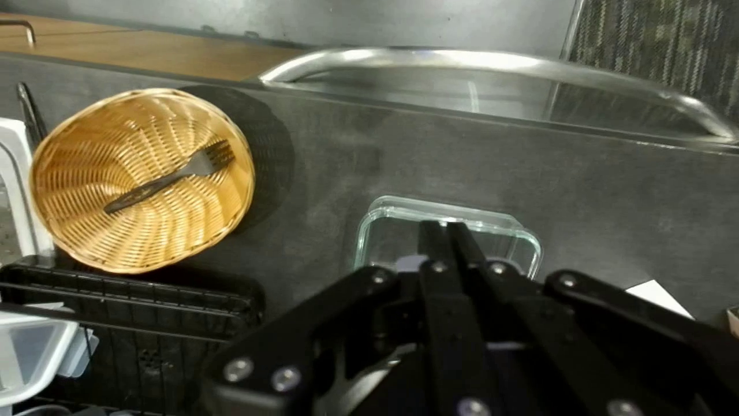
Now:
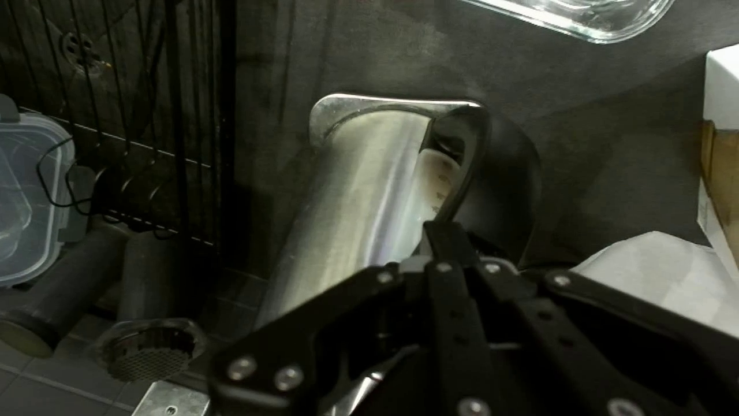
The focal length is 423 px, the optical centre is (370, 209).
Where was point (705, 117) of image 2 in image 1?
hidden
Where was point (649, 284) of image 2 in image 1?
out of view
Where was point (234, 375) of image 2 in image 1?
on the gripper
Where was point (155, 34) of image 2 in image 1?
[212, 350]
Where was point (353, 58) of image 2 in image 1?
hidden
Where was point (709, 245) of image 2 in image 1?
out of view
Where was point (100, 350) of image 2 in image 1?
out of view
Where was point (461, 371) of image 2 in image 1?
on the gripper
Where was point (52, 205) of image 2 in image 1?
out of view
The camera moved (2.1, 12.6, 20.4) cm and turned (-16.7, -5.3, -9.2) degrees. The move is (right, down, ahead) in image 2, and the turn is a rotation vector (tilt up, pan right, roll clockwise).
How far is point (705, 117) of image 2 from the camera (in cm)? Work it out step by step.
Same point in image 1: hidden, so can't triangulate
Estimated depth ≈ 31.0 cm
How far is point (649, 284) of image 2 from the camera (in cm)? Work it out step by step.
Same point in image 1: out of view, so can't triangulate
Estimated depth ≈ 36.0 cm
